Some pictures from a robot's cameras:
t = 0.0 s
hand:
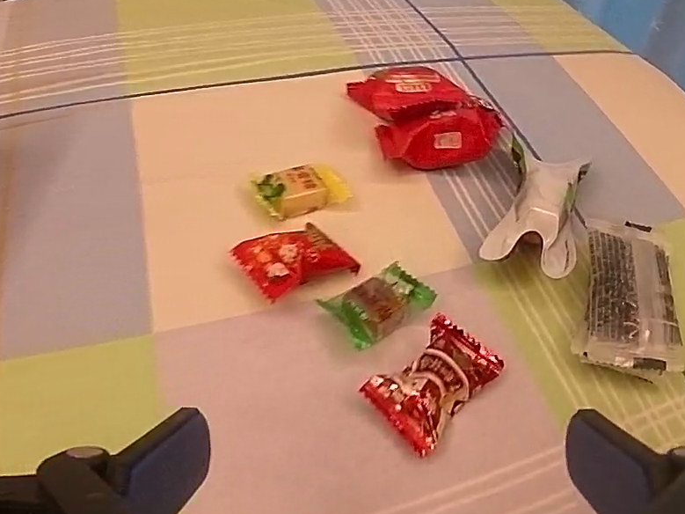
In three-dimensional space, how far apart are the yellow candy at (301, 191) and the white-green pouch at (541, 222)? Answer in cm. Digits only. 11.3
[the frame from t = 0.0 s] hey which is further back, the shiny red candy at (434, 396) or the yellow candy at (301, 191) yellow candy
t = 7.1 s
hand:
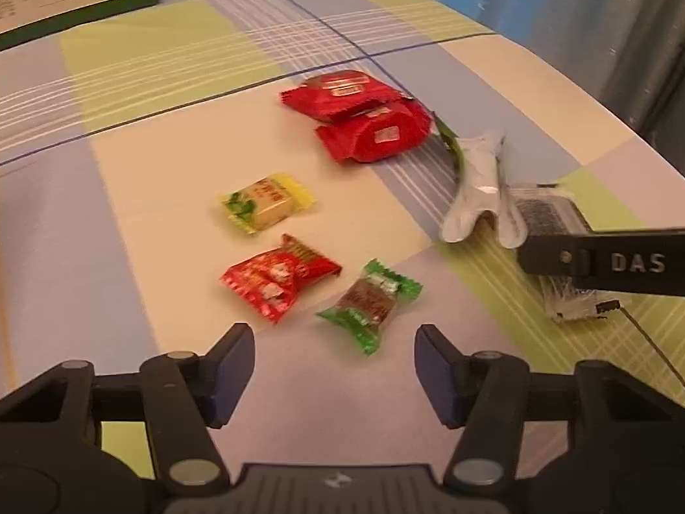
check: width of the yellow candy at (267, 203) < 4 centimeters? Yes
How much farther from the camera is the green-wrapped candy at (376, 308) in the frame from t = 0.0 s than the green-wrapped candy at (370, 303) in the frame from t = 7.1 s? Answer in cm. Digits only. 5.5
